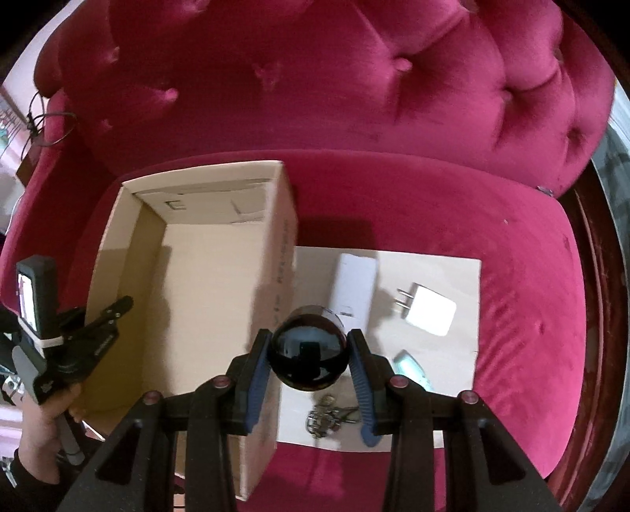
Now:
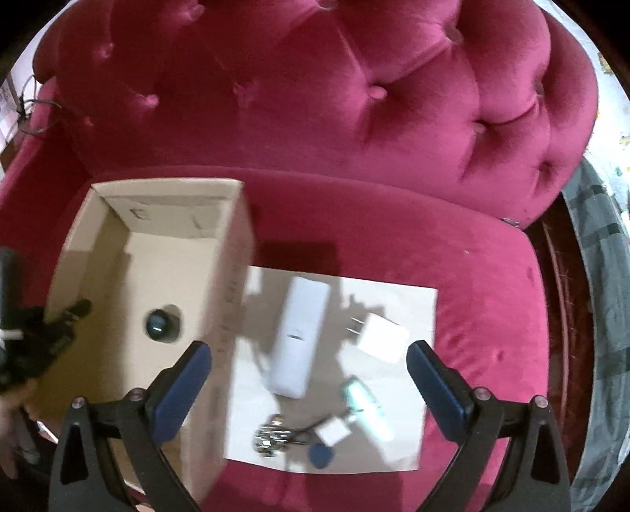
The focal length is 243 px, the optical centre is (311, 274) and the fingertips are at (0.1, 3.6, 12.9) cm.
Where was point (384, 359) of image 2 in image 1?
[434, 332]
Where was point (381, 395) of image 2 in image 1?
[430, 369]
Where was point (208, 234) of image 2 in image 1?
[250, 218]
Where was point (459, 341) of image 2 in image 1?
[503, 312]
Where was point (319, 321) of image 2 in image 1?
[368, 297]
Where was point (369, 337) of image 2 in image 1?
[418, 310]
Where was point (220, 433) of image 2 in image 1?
[273, 416]
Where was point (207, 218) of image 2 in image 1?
[248, 202]
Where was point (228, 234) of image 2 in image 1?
[274, 215]
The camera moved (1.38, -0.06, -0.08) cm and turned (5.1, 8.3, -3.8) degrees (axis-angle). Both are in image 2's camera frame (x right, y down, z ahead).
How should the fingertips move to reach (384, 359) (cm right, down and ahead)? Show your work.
Same point in image 1: (434, 332)
Lens distortion: too large to triangulate
Depth ≈ 25.2 cm
Right of the camera ≈ 8.2 cm
Down from the camera ≈ 9.5 cm
Offset = (right, down, depth) - fingertips = (8.2, 9.5, 25.2) - (0.1, 3.6, 12.9) = (8.1, 5.9, 12.3) cm
Would the fingertips close on that exact spot? no
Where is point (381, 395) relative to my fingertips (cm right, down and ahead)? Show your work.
Same point in image 1: (430, 369)
Lens distortion: too large to triangulate
Depth ≈ 25.3 cm
Right of the camera ≈ 8.2 cm
Down from the camera ≈ 14.3 cm
Offset = (right, down, depth) - fingertips = (8.2, 14.3, 25.3) - (0.1, 3.6, 12.9) = (8.1, 10.7, 12.4) cm
Would the fingertips close on that exact spot? no
